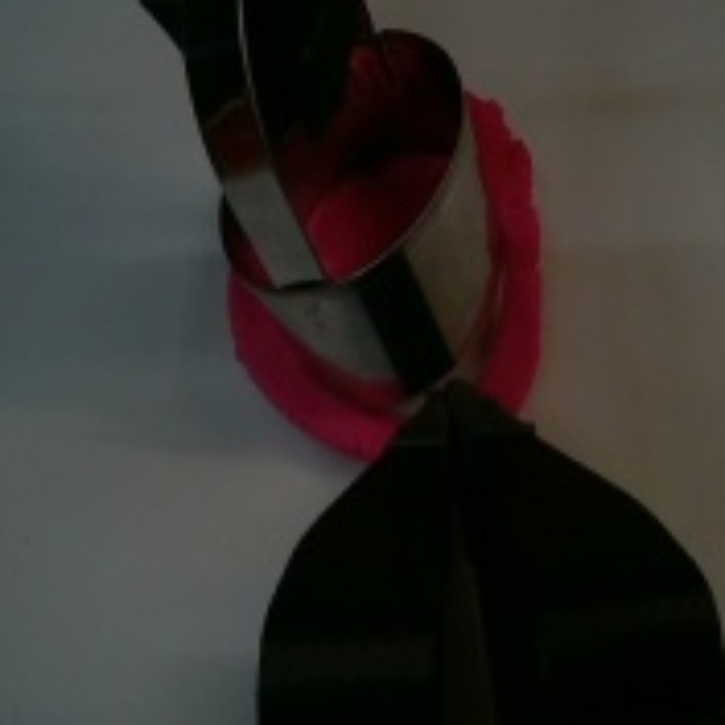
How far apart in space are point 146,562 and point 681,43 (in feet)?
0.541

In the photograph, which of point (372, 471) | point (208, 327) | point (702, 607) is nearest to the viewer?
point (702, 607)

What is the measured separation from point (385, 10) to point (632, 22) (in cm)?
7.0

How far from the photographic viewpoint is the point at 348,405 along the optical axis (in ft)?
0.456

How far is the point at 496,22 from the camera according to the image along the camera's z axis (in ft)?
0.577

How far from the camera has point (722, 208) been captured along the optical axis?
147mm

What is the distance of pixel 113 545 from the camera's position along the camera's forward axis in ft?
0.474

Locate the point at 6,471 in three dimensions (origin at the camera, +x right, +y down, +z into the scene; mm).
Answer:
(-81, 18, 154)

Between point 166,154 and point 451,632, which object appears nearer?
point 451,632

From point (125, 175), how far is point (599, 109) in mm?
126

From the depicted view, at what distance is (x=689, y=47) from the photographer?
0.164 m

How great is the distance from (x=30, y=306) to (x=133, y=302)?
0.027 meters

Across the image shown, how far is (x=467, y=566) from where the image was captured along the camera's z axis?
12.9 cm

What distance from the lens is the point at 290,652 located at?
0.073m

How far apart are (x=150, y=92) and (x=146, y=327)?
2.24 inches

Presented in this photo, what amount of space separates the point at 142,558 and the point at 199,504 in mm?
14

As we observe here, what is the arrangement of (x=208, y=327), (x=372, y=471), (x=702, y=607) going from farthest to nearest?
1. (x=208, y=327)
2. (x=372, y=471)
3. (x=702, y=607)

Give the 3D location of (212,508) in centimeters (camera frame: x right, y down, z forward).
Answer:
(-3.2, 2.4, 14.4)

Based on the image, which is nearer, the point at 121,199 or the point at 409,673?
the point at 409,673

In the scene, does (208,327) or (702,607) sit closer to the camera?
(702,607)

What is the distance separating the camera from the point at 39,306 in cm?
16.8

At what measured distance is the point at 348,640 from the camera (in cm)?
7.3

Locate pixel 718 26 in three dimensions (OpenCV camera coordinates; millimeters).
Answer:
(97, -69, 165)
